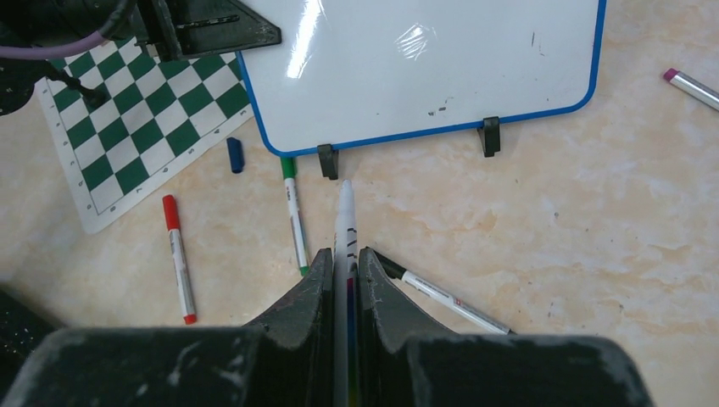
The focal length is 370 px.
Query: Kindly provide the distance between the white marker at column 346, row 224 and the whiteboard at column 425, row 59. Use inches. Digits only.
Result: 8.1
Query: distance camera the white marker at column 346, row 224
Use inches. Digits only.
Result: 6.4
Query: What's the 3D distance the spot at pixel column 227, row 264 to the spot at pixel column 337, row 152? Use inches. Digits only.
Result: 6.1
Query: Depth to the whiteboard at column 425, row 59, please. Use inches. Digits only.
Result: 12.2
Query: Need the closer of the spot at pixel column 453, row 322 and the spot at pixel column 337, row 152 to the camera.
Result: spot at pixel column 453, row 322
